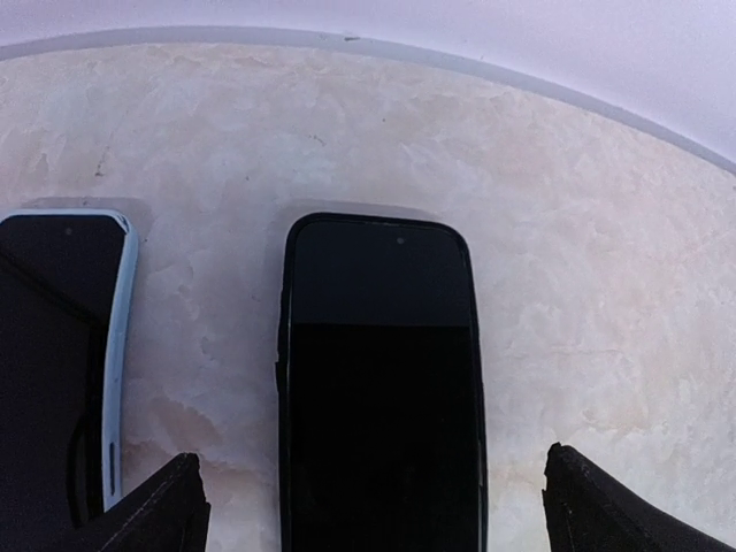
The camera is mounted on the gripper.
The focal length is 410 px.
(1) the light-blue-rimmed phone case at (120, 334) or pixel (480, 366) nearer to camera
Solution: the light-blue-rimmed phone case at (120, 334)
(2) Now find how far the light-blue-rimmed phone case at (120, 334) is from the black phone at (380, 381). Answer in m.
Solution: around 0.10 m
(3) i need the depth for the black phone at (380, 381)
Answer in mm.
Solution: around 142 mm
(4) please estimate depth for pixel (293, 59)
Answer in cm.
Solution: around 20 cm
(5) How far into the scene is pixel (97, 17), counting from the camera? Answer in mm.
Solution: around 191 mm
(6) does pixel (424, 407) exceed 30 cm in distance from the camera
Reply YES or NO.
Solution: NO
